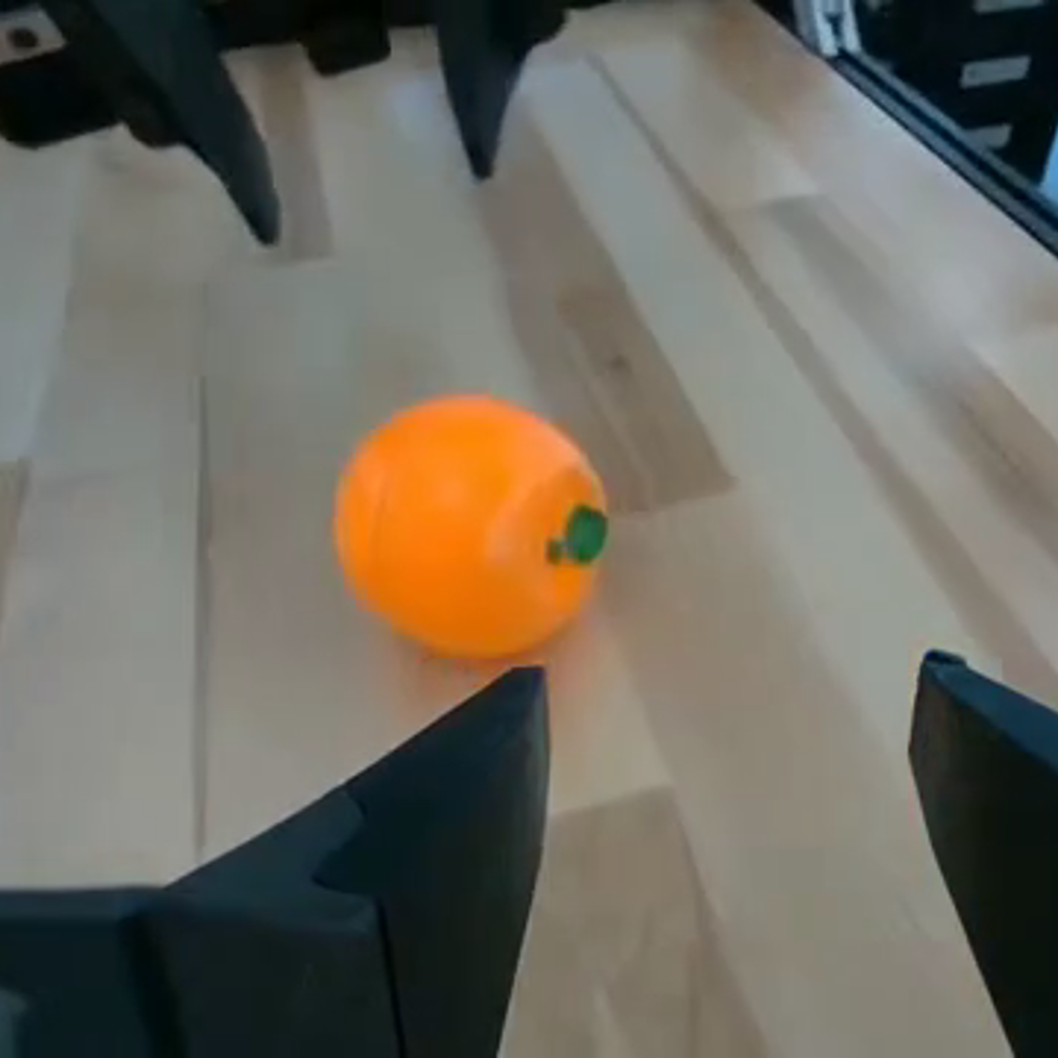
- What's the grasp width for the fruit at x=465, y=524 (cm)? Roughly is fine.
- 6 centimetres
